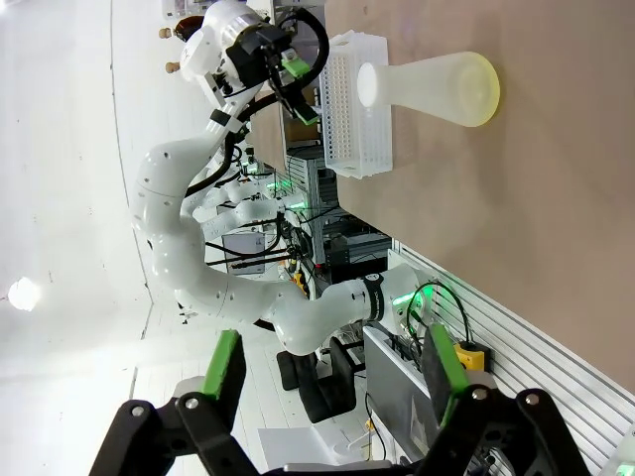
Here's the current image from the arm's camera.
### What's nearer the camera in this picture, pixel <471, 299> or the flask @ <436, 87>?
the flask @ <436, 87>

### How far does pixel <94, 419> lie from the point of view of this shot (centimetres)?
220.6 centimetres

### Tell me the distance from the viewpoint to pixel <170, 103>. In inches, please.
126.6 inches

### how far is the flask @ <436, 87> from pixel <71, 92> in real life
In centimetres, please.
384.5 centimetres

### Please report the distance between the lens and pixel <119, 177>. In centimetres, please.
324.5 centimetres

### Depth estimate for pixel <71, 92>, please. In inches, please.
110.9 inches

